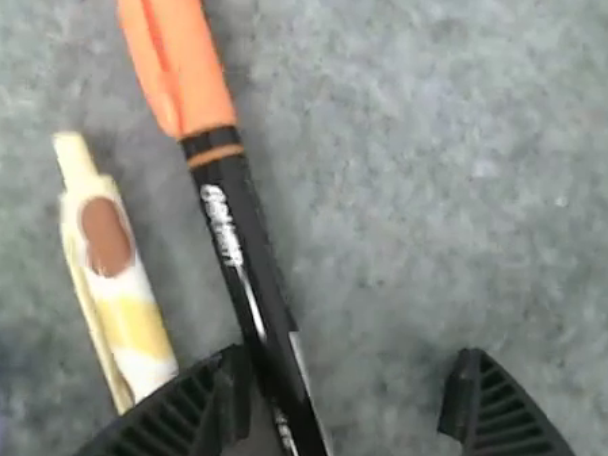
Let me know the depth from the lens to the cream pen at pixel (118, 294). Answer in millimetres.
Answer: About 112 millimetres
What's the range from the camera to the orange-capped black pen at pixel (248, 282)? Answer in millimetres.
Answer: About 116 millimetres
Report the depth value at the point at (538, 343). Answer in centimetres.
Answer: About 12.4 centimetres
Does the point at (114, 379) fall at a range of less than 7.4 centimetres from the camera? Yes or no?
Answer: No
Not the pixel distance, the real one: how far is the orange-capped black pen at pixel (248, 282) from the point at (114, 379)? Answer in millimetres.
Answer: About 32 millimetres
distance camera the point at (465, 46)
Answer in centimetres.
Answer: About 12.9 centimetres
